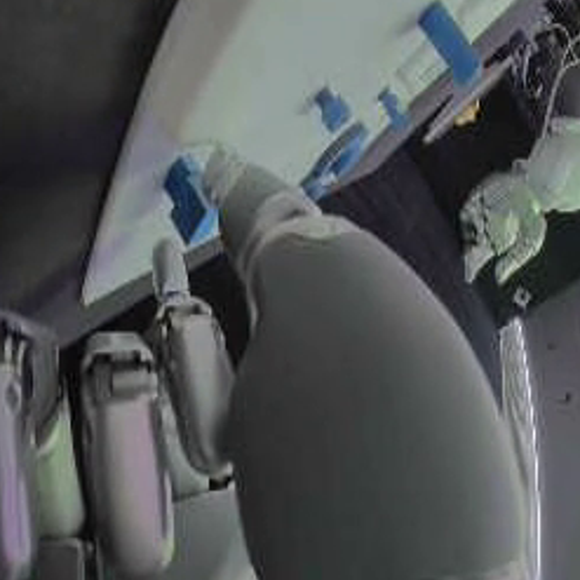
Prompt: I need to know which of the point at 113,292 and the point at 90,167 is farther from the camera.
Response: the point at 113,292

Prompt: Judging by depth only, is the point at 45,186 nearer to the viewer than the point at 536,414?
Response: yes

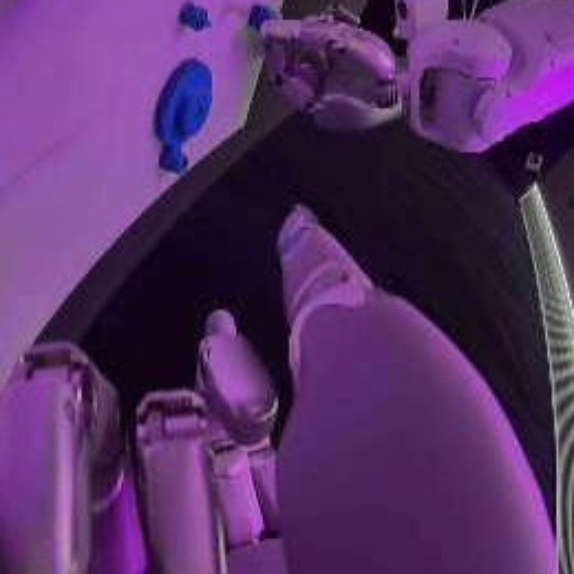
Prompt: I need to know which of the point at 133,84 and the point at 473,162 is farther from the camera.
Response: the point at 473,162

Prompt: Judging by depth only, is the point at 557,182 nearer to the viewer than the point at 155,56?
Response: no

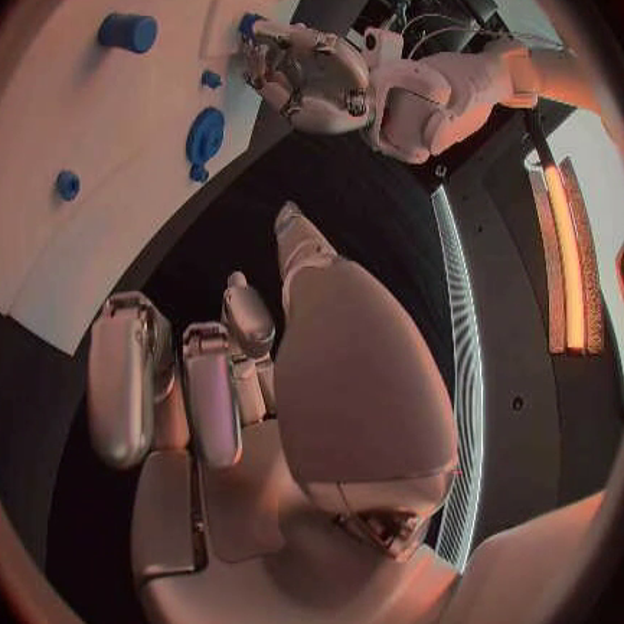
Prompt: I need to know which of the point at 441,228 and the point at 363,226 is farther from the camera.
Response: the point at 441,228

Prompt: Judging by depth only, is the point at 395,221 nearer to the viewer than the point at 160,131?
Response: no

